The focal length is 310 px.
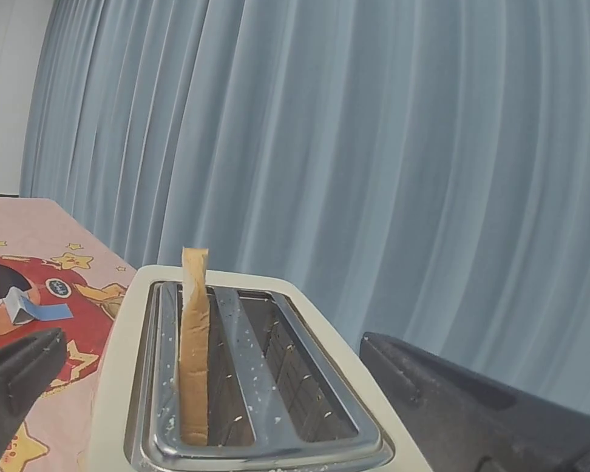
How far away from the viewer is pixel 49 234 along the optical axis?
56.0 cm

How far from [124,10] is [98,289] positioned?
5.887 feet

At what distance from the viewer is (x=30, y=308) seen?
310 mm

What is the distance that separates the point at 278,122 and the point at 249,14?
429 mm

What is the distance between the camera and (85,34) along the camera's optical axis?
165.8 cm

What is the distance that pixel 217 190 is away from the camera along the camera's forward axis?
41.06 inches

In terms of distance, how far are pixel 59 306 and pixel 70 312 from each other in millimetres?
21

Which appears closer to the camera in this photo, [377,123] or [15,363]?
[15,363]

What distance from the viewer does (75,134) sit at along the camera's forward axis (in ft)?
5.55

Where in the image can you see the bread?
[193, 347]

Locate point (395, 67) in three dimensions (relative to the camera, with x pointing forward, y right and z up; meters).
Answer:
(0.716, 0.266, 0.402)

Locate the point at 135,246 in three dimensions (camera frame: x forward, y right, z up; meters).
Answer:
(1.296, -0.702, -0.062)

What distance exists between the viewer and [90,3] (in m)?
1.65

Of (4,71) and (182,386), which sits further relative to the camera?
(4,71)

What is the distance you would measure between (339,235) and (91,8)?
2461mm

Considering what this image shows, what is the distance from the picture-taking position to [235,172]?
3.355ft

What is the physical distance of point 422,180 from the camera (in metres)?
0.71

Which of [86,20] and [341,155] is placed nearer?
[341,155]
